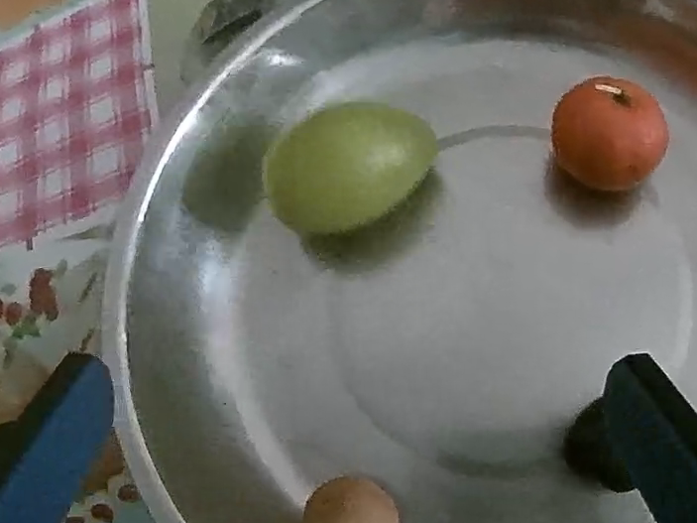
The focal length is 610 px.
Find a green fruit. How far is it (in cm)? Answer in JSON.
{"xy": [337, 171], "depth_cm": 17.3}
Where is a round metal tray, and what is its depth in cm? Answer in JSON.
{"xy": [431, 349], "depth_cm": 17.7}
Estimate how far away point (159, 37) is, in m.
0.261
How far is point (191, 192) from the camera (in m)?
0.193
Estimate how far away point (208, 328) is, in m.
0.185
